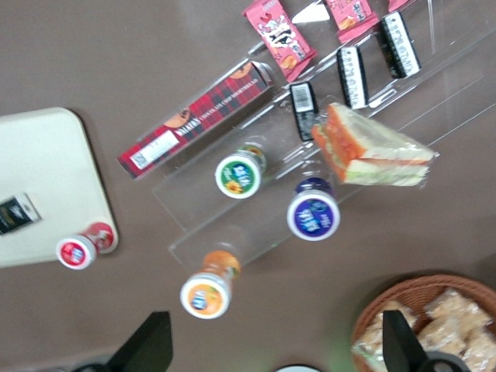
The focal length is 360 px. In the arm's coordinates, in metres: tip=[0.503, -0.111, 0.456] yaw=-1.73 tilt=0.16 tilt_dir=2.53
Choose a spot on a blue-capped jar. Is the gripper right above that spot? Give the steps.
Blue-capped jar: at (312, 213)
Spot straight below the gripper: (317, 148)
Error right in the image ≈ 0.003 m
Error up in the image ≈ -0.036 m
Image right, in the arm's axes = (cos(yaw), sin(yaw)) = (cos(-1.73), sin(-1.73)) = (-0.159, -0.987)
Image up, in the arm's axes = (-sin(yaw), cos(yaw)) = (0.987, -0.159)
Move = error right × image right + error up × image up = 0.003 × (-0.159, -0.987) + (-0.036) × (0.987, -0.159) = (-0.036, 0.003) m
New position = tip + move = (0.503, -0.111) + (-0.036, 0.003) = (0.467, -0.108) m
Distance to move = √((-0.036)² + 0.003²) = 0.036 m
Lined up (within 0.02 m)? 0.036 ≥ 0.02, so no
